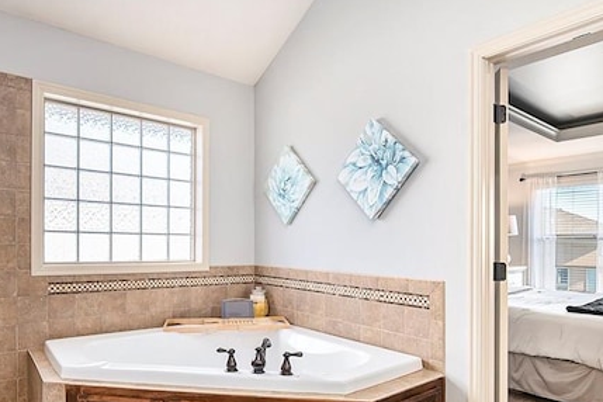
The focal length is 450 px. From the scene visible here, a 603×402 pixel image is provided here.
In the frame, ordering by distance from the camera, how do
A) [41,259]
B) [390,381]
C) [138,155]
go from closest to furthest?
1. [390,381]
2. [41,259]
3. [138,155]

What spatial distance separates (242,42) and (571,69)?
2543 millimetres

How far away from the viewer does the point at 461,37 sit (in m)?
2.29

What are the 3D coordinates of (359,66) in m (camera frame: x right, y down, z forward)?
(0.35, -0.82, 2.83)

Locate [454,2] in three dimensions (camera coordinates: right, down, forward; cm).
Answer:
(77, -100, 234)

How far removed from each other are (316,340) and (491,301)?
110 centimetres

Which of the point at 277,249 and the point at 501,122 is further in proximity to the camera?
the point at 277,249

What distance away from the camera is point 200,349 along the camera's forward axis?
2896mm

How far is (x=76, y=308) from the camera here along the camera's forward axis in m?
2.76

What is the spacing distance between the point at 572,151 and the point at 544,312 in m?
3.15

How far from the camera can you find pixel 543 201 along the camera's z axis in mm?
6287

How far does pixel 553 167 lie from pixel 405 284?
4.87 metres

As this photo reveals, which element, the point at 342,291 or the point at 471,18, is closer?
the point at 471,18

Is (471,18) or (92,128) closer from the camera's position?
(471,18)

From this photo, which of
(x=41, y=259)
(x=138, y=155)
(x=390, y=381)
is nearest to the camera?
(x=390, y=381)

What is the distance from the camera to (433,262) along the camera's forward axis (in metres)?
2.34

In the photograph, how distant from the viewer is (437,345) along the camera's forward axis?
7.49 feet

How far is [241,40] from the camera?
131 inches

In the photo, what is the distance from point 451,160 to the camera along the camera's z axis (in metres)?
2.27

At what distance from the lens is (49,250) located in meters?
2.80

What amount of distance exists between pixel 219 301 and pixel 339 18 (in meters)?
2.19

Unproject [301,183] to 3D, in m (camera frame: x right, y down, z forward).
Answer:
(0.00, -0.12, 3.19)

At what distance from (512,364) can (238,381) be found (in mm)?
2601
